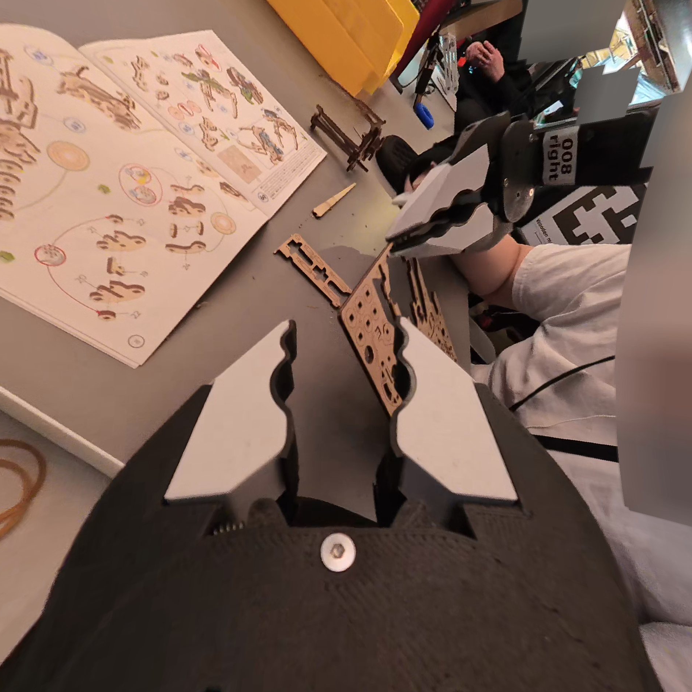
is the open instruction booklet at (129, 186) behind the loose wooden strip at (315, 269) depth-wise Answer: no
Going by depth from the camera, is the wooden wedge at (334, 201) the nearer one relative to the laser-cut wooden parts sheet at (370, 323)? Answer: no
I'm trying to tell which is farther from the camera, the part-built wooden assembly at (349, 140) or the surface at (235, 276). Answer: the part-built wooden assembly at (349, 140)
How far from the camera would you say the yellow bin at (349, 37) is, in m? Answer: approximately 0.375 m
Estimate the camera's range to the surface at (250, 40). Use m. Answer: approximately 0.315 m
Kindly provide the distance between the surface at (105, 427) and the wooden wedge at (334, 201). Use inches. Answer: approximately 10.5 in
